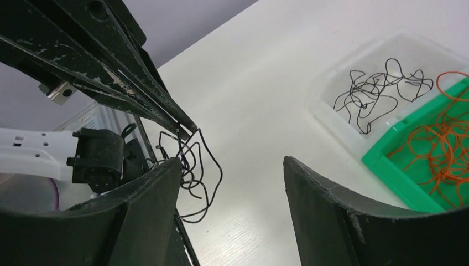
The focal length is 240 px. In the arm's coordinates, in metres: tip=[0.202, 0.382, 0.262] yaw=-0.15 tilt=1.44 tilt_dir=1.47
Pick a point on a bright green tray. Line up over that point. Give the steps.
Bright green tray: pixel (401, 180)
Where the gripper would land: (284, 229)
Error right in the image ≈ 0.157 m
Error up in the image ≈ 0.043 m
Image right, in the arm's axes = (cos(yaw), sin(yaw)) = (cos(-0.15), sin(-0.15)) = (0.989, -0.149)
Image up, in the arm's axes = (-sin(yaw), cos(yaw)) = (0.149, 0.989)
Move = error right * image right + error up * image up = 0.157 * (0.989, -0.149) + 0.043 * (0.149, 0.989) = (0.162, 0.019) m
New position = tip + move = (0.202, 0.382) + (0.162, 0.019) = (0.364, 0.401) m
Length of the move = sqrt(0.162^2 + 0.019^2) = 0.163 m
Lined up before the move (within 0.02 m)? 0.163 >= 0.02, so no
